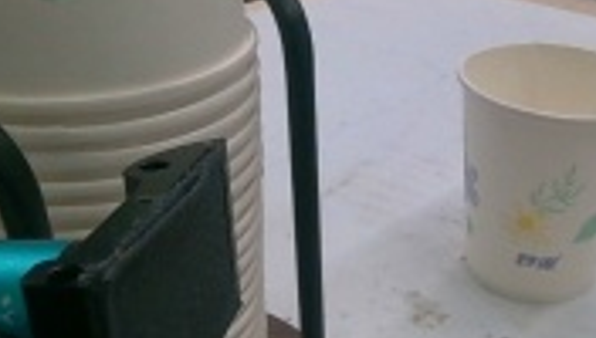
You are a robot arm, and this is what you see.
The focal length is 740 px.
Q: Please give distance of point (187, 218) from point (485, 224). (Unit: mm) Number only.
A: 191
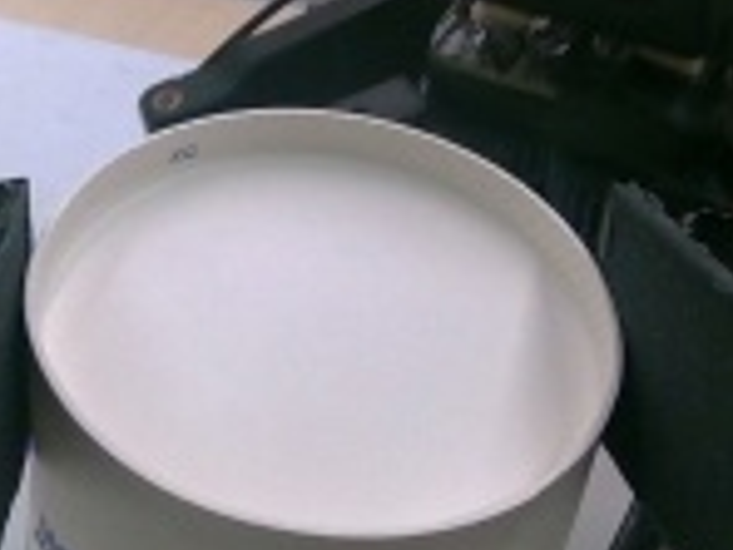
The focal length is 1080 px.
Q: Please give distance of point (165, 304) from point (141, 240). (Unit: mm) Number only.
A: 8
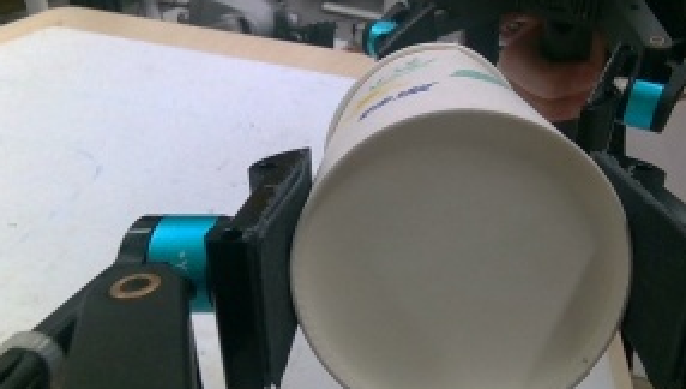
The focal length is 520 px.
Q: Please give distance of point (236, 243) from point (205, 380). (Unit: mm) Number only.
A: 168
